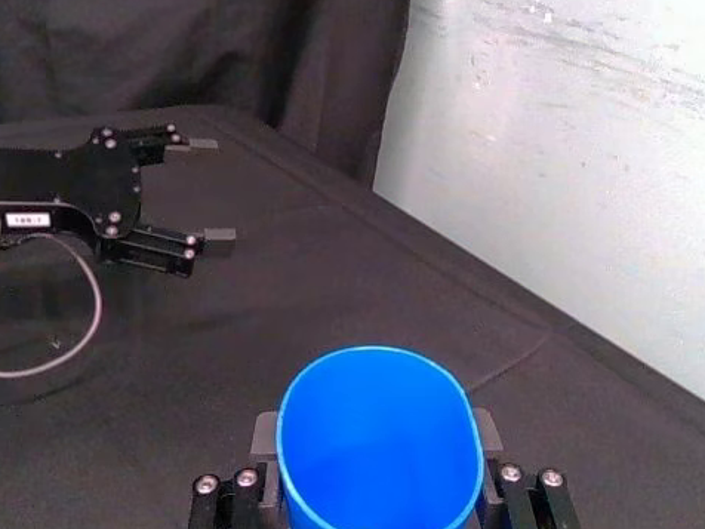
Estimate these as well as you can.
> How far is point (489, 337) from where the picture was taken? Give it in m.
0.454
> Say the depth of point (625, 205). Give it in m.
0.700
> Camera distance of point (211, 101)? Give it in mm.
807
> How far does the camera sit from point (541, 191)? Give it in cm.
78.6
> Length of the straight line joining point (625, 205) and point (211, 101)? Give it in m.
0.558
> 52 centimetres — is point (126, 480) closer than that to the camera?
Yes
